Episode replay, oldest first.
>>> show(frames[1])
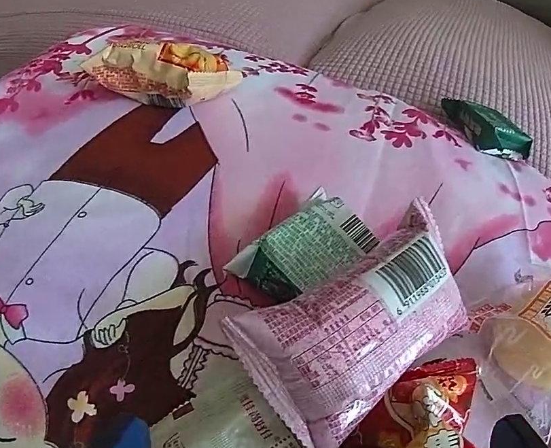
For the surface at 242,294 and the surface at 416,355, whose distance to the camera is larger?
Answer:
Of the pair the surface at 242,294 and the surface at 416,355, the one farther out is the surface at 242,294.
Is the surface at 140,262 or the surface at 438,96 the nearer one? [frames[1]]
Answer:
Of the surface at 140,262 and the surface at 438,96, nearest the camera position is the surface at 140,262.
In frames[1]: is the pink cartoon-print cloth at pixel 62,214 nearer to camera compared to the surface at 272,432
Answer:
No
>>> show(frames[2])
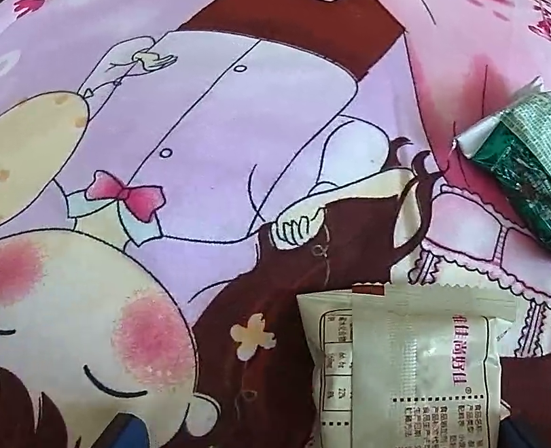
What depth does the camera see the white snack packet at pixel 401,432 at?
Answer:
From the look of it, the white snack packet at pixel 401,432 is 9.5 cm from the camera.
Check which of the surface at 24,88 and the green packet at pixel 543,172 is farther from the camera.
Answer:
Ranking the surface at 24,88 and the green packet at pixel 543,172 by depth, the farther comes out as the surface at 24,88.
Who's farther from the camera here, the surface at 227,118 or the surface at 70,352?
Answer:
Out of the surface at 227,118 and the surface at 70,352, the one further from the camera is the surface at 227,118.
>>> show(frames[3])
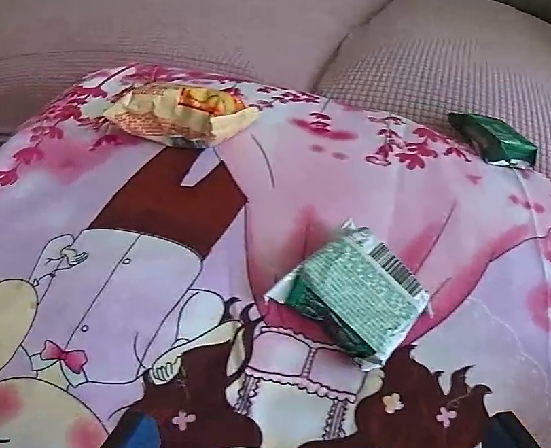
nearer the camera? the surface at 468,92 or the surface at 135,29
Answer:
Between the surface at 135,29 and the surface at 468,92, the nearer to the camera turns out to be the surface at 468,92.
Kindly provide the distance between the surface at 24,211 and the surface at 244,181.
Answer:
The actual distance between the surface at 24,211 and the surface at 244,181 is close to 15.2 cm.
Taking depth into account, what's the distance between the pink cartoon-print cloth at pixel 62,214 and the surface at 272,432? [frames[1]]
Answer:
Taking depth into account, the pink cartoon-print cloth at pixel 62,214 and the surface at 272,432 are 15.2 cm apart.
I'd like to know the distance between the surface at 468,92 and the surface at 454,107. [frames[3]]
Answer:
The straight-line distance between the surface at 468,92 and the surface at 454,107 is 2.9 cm.
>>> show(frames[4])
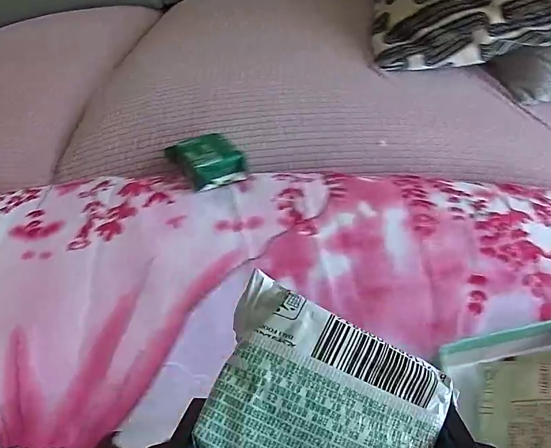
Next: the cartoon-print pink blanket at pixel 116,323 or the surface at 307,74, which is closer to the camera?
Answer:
Depth-wise, of the cartoon-print pink blanket at pixel 116,323 and the surface at 307,74, the nearer is the cartoon-print pink blanket at pixel 116,323.
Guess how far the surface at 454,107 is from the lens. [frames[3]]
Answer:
The distance between the lens and the surface at 454,107 is 37.3 cm.
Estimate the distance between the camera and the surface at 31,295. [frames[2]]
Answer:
The range from the camera to the surface at 31,295 is 11.4 cm.
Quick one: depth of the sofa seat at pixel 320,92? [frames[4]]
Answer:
From where the picture was taken, the sofa seat at pixel 320,92 is about 40.7 cm away.
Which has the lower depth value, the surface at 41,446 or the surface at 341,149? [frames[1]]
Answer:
Of the surface at 341,149 and the surface at 41,446, the one nearer the lens is the surface at 41,446.
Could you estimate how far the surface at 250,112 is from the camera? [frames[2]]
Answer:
Looking through the camera, the surface at 250,112 is about 14.1 cm away.
